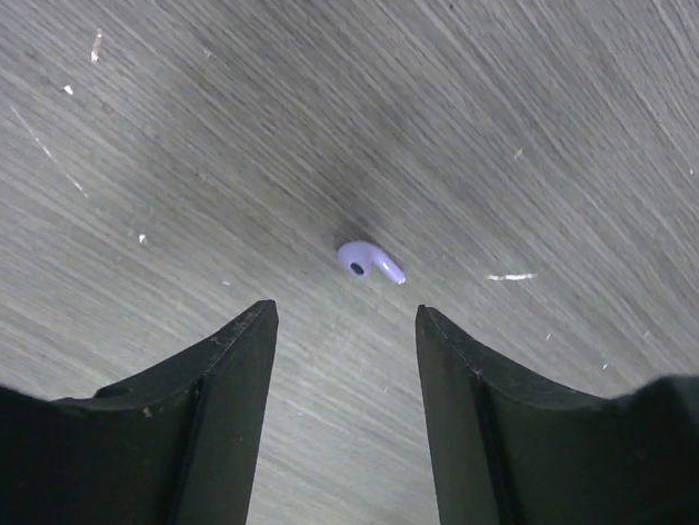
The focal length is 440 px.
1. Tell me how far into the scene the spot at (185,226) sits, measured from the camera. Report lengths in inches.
7 in
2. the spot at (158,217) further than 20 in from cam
No
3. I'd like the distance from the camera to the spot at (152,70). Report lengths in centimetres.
15 cm
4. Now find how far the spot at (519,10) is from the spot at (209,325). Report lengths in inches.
7 in
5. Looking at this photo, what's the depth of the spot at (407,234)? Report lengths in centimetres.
18 cm
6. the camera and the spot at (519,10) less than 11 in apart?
Yes
